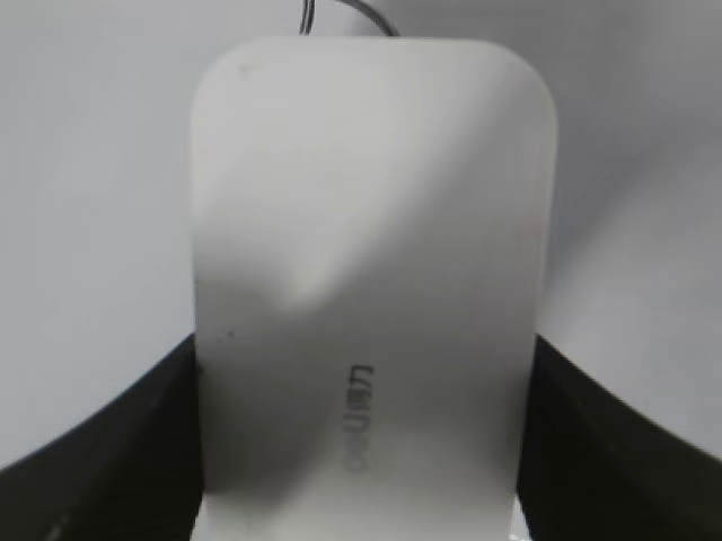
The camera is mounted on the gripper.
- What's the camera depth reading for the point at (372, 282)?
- 3.7 inches
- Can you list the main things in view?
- White rounded object, dark gripper fingers, thin dark cord, pale surface
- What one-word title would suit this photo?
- Closeup
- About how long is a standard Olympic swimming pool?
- 50 metres
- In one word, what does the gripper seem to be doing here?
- Holding
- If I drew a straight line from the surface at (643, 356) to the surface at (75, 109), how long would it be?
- 8.5 inches
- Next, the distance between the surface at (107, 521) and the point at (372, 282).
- 2.0 inches
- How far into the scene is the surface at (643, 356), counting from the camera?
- 7.3 inches
